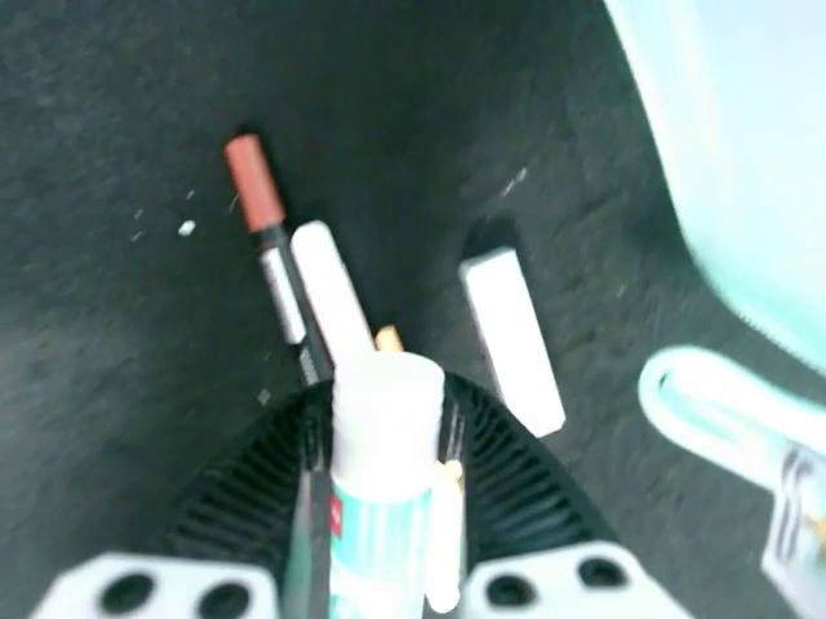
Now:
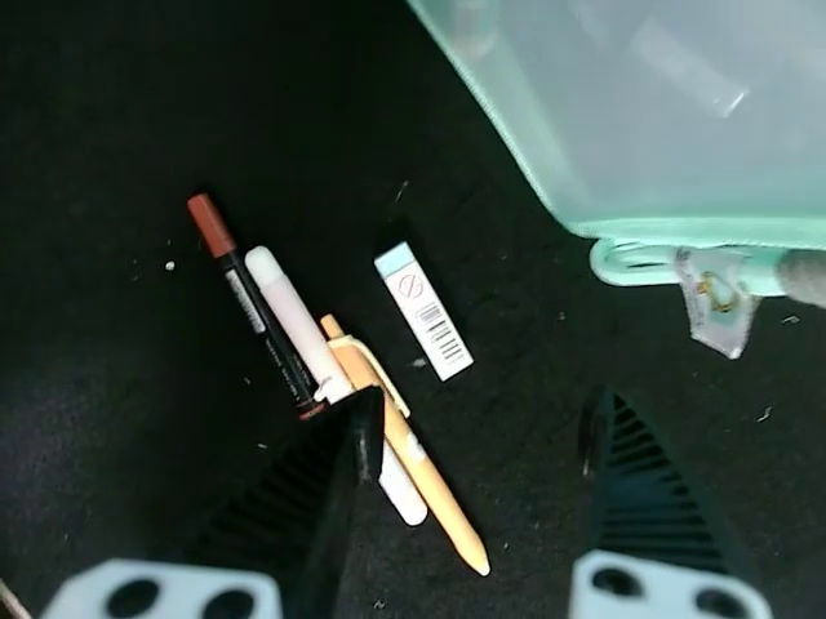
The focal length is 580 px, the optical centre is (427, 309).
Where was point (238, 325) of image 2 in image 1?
[263, 324]
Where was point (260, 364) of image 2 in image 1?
[285, 377]
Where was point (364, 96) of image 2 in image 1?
[492, 43]
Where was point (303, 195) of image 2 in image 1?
[385, 163]
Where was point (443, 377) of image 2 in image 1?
hidden
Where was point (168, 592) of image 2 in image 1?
on the gripper
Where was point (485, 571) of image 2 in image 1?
out of view
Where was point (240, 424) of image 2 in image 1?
hidden
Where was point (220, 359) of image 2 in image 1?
[233, 362]
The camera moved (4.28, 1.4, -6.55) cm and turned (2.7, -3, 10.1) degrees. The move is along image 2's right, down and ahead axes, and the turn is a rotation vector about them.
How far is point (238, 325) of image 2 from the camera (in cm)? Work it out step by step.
Match in image 1: (263, 324)
Lens distortion: small
Corrected for the turn = (263, 324) rotated by (-2.7, 3, -10.1) degrees = (302, 377)
Shift in x = 302 - 238 = 64 px
Pixels from centre = 302 - 427 = -125 px
Depth = (focal length * move right - pixels from centre * move ahead) / shift = (580 * 4.28 - (-125) * (-6.55)) / 64 = (2482.4 - 818.75) / 64 = 1663.65 / 64 = 26.0 cm
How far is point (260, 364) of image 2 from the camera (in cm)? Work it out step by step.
Match in image 1: (285, 377)
Lens distortion: small
Corrected for the turn = (285, 377) rotated by (-2.7, 3, -10.1) degrees = (332, 425)
Shift in x = 332 - 260 = 72 px
Pixels from centre = 332 - 427 = -95 px
Depth = (focal length * move right - pixels from centre * move ahead) / shift = (580 * 4.28 - (-95) * (-6.55)) / 72 = (2482.4 - 622.25) / 72 = 1860.15 / 72 = 25.8 cm
